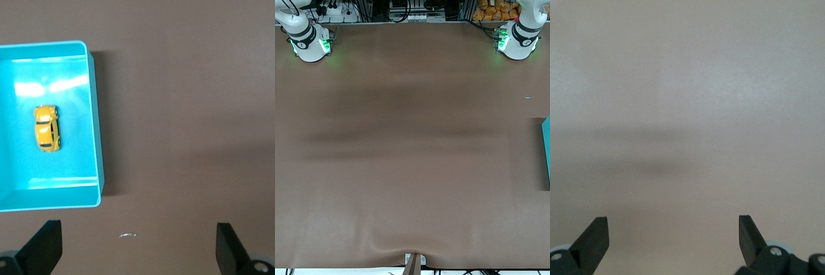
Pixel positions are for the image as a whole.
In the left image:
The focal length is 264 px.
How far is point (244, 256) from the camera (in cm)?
11.7
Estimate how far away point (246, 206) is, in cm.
64.2
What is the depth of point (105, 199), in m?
0.63
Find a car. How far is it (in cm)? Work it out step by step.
Pixel: (47, 127)
Edge pixels: (44, 105), (49, 151)
Apparent size = √((49 - 44)² + (151 - 105)²) = 46 px
Actual size ≈ 10.3 cm
Distance = focal length · actual size / apparent size = 264 · 10.3 / 46 = 59.1 cm
